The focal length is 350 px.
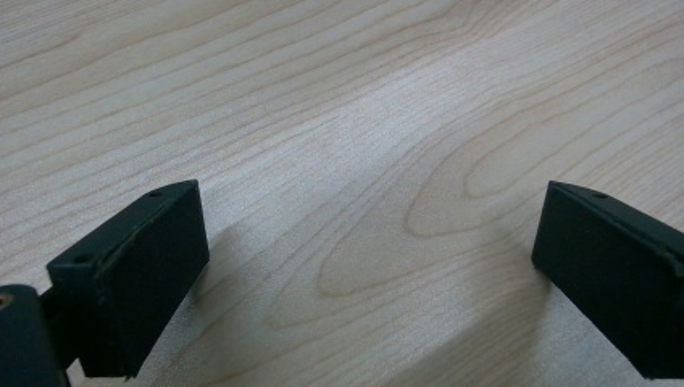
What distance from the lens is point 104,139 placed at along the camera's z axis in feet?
0.281

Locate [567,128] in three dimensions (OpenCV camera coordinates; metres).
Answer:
(0.058, -0.017, 0.090)

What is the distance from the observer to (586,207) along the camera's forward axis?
0.198 feet

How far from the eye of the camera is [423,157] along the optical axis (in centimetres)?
8.6

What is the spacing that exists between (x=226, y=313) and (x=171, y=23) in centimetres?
8.2

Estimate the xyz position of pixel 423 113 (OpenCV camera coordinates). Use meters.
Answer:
(0.021, -0.021, 0.090)

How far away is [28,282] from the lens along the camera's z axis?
0.074 metres

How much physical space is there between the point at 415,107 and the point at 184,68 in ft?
0.204

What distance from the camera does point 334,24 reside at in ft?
0.328

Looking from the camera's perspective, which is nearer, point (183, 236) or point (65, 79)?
point (183, 236)

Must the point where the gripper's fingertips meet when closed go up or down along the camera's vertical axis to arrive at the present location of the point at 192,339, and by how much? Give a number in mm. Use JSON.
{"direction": "down", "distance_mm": 22}

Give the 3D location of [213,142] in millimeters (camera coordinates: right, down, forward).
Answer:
(-32, -13, 86)

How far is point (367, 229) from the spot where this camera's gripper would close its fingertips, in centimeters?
3.4

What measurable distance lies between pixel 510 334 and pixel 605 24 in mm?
94

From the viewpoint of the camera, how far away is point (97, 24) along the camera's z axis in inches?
3.86

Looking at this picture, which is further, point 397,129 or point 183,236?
point 397,129

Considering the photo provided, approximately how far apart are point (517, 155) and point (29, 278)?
0.115 meters

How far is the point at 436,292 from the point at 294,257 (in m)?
0.032

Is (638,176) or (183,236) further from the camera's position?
(638,176)

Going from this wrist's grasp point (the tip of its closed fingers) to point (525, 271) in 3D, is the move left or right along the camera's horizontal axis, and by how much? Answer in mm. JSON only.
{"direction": "right", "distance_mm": 31}

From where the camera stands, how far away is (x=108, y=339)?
1.83 inches

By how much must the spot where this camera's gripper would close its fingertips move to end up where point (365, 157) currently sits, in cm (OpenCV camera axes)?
(-0.4, -1.6, -2.8)

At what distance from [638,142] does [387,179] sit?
2.57 inches

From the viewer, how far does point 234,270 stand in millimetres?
76

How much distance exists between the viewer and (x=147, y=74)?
92 millimetres
